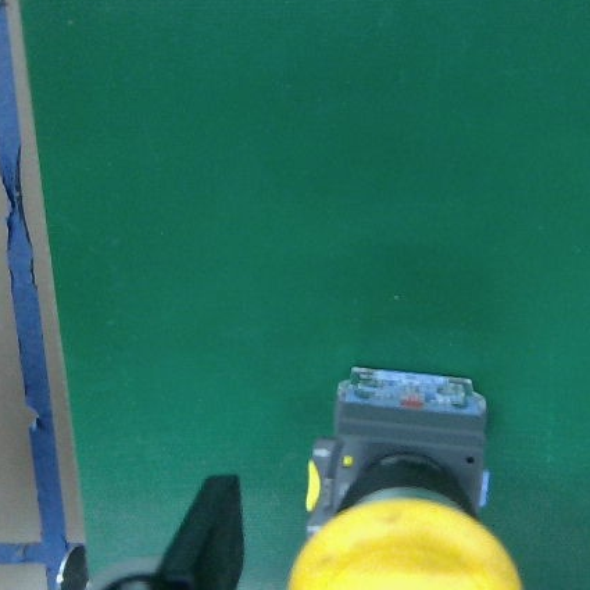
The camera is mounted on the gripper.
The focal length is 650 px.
1. The gripper won't move. Which way, right or left in this image, does the yellow button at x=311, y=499 have to travel to get in line with it?
a. right b. left
a
2. Without touching the camera, which way should the yellow cap at x=389, y=544 be moved sideways so that it's centred horizontally in the frame?
a. right b. left
b
